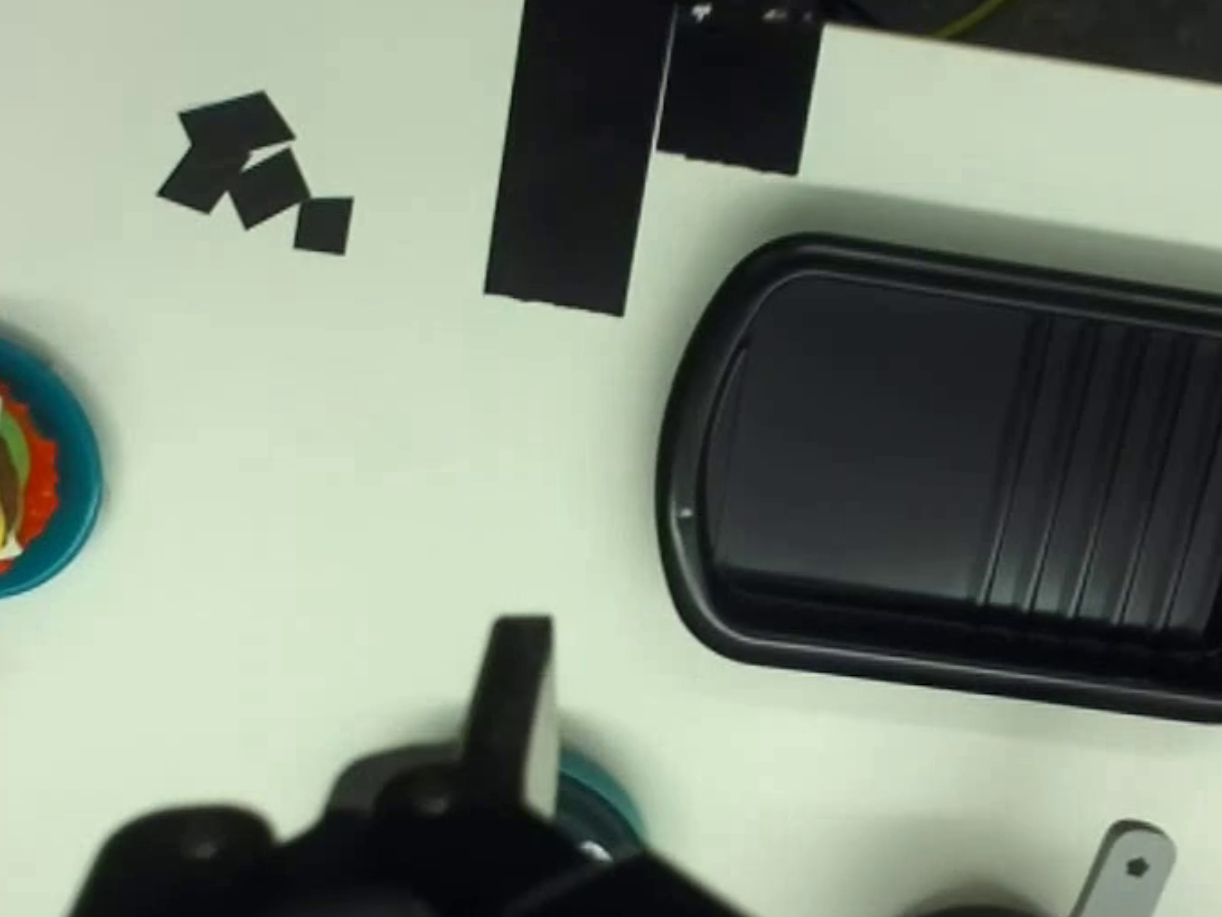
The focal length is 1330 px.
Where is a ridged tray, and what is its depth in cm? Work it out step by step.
Position in the image: (863, 433)
Edges: (990, 694), (1055, 272)
Size in pixels = √((1055 − 990)² + (694 − 272)²) = 427 px
True size ≈ 15.1 cm
Depth = focal length × true size ÷ size in pixels = 1330 × 15.1 ÷ 427 = 47.0 cm
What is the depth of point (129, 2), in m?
0.44
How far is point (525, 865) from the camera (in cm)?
10.3
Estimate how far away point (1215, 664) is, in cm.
49.7
